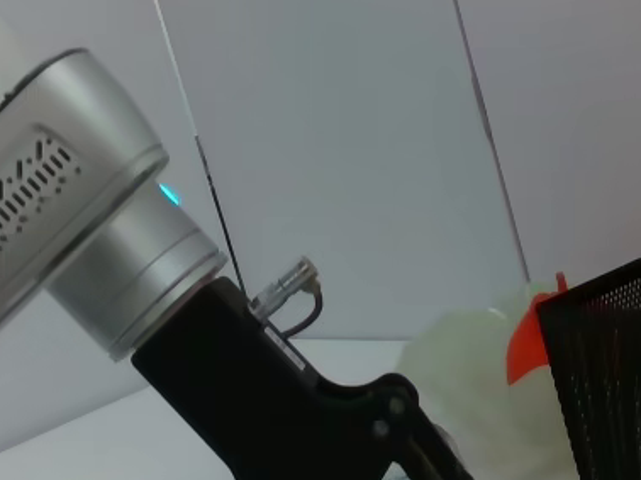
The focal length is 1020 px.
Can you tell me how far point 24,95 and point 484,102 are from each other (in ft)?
1.61

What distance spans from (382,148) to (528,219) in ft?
0.51

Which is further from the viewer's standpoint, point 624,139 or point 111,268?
point 624,139

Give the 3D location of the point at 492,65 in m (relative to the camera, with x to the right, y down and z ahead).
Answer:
(0.125, -0.127, 0.743)

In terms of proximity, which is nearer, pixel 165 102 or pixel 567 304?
pixel 567 304

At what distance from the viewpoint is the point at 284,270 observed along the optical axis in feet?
3.39

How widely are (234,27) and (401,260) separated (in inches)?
10.91

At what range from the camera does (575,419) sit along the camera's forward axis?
45.2cm

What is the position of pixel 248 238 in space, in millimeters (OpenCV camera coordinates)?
(-75, -2, 1066)

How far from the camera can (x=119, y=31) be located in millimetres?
1034

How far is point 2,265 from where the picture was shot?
1.084 feet

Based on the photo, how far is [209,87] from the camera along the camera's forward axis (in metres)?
1.03

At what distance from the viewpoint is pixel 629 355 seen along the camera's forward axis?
1.354 feet

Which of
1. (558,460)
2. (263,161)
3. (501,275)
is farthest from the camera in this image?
(263,161)

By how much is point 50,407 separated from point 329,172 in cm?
34.5

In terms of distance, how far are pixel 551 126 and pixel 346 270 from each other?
294mm

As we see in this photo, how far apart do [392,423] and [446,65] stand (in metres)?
0.47

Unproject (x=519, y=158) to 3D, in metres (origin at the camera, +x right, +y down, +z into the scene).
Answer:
(0.146, -0.060, 0.751)

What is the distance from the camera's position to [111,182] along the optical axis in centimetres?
32.6

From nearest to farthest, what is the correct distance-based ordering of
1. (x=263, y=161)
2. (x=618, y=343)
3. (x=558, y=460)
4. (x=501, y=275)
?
(x=618, y=343) → (x=558, y=460) → (x=501, y=275) → (x=263, y=161)

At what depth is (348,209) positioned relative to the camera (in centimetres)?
92.5

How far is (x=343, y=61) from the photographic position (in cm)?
86.6

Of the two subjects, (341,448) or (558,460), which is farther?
(558,460)
